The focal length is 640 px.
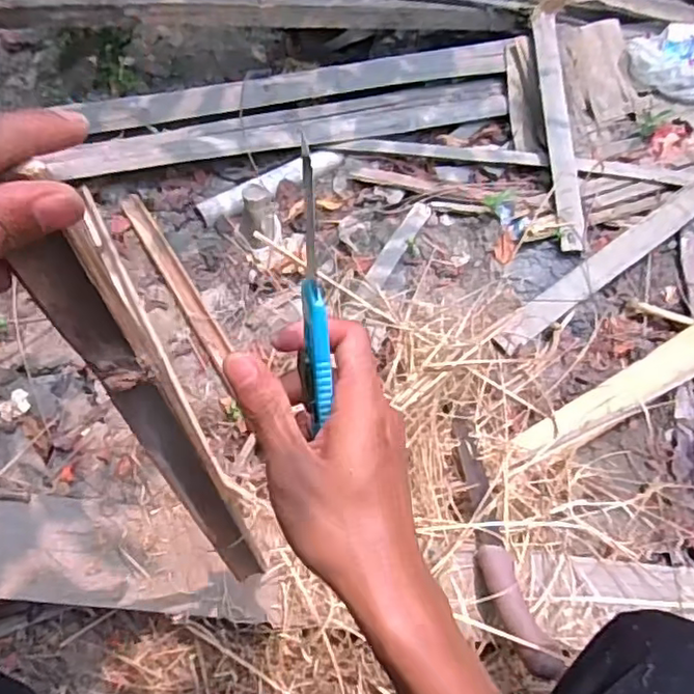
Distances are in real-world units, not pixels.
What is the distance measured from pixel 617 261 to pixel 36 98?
105.5cm

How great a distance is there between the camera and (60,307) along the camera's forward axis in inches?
9.30

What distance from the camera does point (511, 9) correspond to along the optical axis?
1.197m

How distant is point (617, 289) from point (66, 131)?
37.08 inches

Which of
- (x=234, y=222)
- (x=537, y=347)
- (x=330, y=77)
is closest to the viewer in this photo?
(x=537, y=347)

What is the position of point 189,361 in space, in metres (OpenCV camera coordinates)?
(-0.230, 0.022, 0.912)

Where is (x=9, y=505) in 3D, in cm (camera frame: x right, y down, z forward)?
(-36.0, 16.9, 65.2)

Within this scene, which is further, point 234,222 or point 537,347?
point 234,222

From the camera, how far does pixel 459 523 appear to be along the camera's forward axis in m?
0.687

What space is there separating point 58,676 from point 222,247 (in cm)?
65.3

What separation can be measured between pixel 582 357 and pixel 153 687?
2.336 ft

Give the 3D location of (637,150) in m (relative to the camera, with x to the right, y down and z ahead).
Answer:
(0.500, -0.338, 1.147)

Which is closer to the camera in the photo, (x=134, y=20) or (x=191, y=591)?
(x=191, y=591)

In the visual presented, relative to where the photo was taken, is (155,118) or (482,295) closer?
(482,295)

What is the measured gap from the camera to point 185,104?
1.138 metres

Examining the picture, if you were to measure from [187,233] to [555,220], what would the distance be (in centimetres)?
59.1

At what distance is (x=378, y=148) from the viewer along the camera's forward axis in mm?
1122

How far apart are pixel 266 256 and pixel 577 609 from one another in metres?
0.668

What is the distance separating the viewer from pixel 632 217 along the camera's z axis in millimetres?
1057

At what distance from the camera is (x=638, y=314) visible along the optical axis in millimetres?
990

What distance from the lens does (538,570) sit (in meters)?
0.681

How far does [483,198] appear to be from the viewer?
1053 mm

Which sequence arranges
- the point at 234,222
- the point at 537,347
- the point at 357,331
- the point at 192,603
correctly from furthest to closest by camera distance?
1. the point at 234,222
2. the point at 537,347
3. the point at 192,603
4. the point at 357,331
